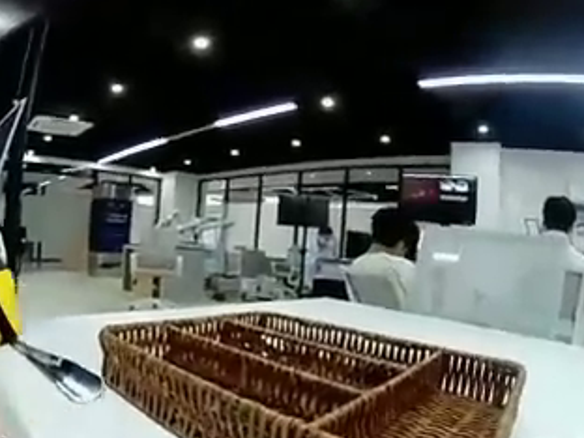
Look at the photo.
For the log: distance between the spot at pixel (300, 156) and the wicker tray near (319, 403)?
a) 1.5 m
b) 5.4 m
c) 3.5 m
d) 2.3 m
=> b) 5.4 m
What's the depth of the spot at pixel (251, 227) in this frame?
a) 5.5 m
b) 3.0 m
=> a) 5.5 m
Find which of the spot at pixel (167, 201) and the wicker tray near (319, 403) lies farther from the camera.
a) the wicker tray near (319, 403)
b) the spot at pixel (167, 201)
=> b) the spot at pixel (167, 201)
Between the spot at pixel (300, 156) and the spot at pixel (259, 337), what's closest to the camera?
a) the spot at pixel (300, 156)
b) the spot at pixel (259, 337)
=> b) the spot at pixel (259, 337)
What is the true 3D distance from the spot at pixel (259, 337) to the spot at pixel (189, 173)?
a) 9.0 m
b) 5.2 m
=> b) 5.2 m
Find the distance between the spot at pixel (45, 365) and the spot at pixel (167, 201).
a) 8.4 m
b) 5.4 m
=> b) 5.4 m
